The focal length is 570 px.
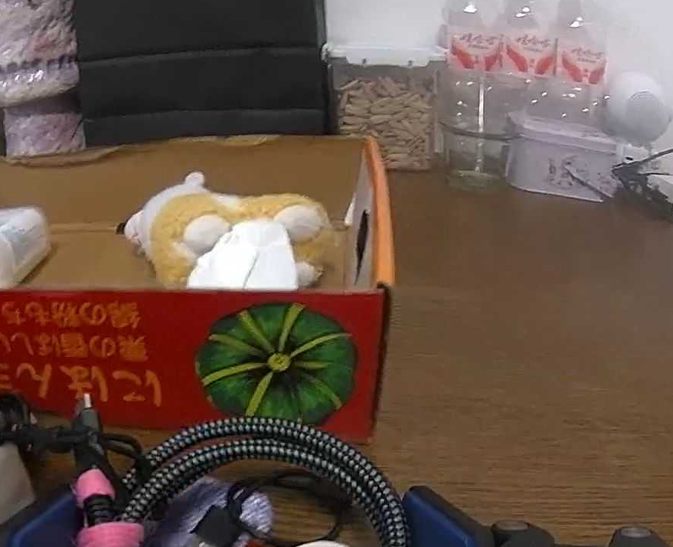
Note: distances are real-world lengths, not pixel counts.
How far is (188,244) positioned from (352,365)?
0.127 metres

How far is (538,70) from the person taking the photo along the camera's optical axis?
560mm

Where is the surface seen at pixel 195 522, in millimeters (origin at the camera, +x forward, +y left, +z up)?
(168, 44, -80)

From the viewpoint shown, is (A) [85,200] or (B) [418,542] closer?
(B) [418,542]

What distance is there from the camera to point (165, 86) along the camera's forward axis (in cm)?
54.0

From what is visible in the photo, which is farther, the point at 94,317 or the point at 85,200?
the point at 85,200

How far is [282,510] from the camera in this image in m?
0.189

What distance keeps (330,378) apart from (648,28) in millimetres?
630

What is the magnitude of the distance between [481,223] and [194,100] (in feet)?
0.996

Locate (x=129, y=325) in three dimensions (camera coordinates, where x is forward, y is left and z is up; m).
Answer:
(0.196, 0.075, -0.018)

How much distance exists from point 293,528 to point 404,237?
271 mm

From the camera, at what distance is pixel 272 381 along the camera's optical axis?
20.6 centimetres

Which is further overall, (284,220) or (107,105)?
(107,105)

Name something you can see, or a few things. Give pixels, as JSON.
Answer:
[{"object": "coiled braided cable", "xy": [264, 493]}]

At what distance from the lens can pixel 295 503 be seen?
0.193 m

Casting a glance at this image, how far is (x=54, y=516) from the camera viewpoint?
0.104 meters

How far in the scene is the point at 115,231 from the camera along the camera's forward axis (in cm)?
42.0

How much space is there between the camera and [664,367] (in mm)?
281
